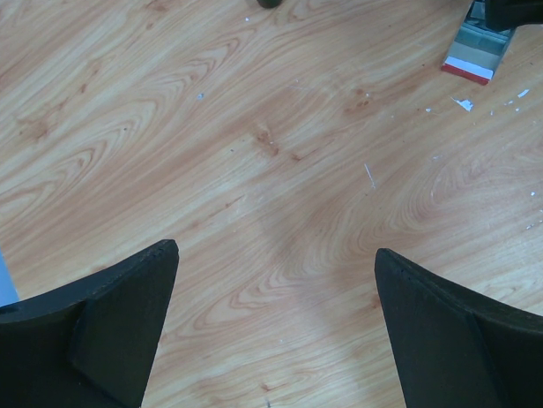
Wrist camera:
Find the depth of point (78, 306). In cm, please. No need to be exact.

8 cm

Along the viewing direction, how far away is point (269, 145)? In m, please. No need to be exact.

0.31 m

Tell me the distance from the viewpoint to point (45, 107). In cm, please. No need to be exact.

38 cm

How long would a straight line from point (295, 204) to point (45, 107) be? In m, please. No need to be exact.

0.30 m

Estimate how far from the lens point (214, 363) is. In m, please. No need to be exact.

0.32 m

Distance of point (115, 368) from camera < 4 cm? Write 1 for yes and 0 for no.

0

